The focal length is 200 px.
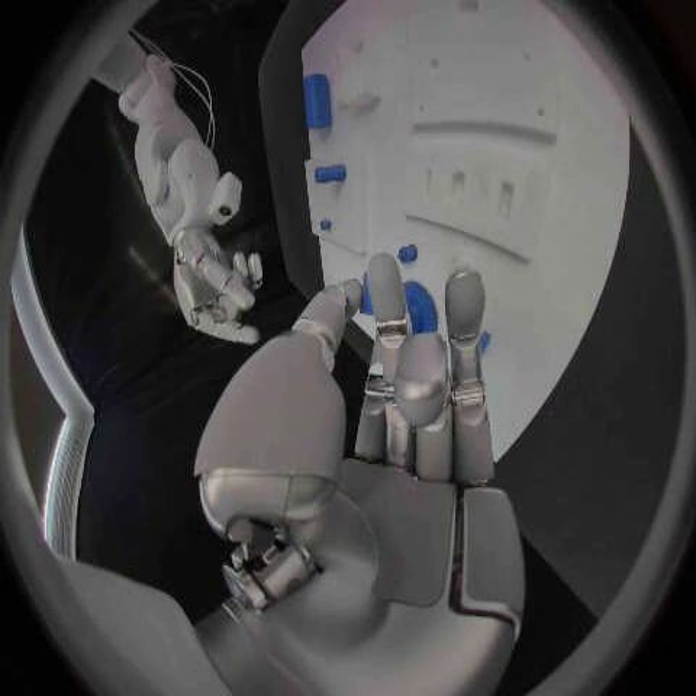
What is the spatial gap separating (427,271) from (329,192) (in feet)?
0.543

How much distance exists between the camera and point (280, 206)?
48.4 centimetres

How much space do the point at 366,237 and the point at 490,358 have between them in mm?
177

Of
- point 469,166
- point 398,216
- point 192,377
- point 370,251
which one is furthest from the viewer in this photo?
point 192,377

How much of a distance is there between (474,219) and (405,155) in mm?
80

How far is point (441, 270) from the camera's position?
0.531 ft

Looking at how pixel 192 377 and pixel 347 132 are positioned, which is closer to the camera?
pixel 347 132

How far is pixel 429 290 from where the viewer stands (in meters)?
0.182

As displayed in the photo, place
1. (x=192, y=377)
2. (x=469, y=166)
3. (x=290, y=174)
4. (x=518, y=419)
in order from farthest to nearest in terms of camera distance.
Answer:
(x=192, y=377)
(x=290, y=174)
(x=518, y=419)
(x=469, y=166)

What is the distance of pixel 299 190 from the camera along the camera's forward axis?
1.162 ft

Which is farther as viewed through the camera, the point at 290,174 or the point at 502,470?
the point at 290,174

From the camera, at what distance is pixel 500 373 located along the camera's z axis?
0.141 m

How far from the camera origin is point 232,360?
1025 millimetres

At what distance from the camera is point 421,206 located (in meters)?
0.146

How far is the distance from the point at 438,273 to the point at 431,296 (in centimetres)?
2.2

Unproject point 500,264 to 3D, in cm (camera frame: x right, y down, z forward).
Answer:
(11.0, -4.9, 11.4)

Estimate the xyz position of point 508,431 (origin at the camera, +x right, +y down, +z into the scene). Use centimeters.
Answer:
(15.1, 6.4, 14.6)

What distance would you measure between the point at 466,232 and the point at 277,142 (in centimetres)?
47.6

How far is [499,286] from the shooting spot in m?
0.121

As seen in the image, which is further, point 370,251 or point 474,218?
point 370,251

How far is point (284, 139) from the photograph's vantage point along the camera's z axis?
1.063ft

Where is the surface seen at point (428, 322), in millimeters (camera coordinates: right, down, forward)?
(75, -20, 180)

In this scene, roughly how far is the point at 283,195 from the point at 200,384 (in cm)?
93.5
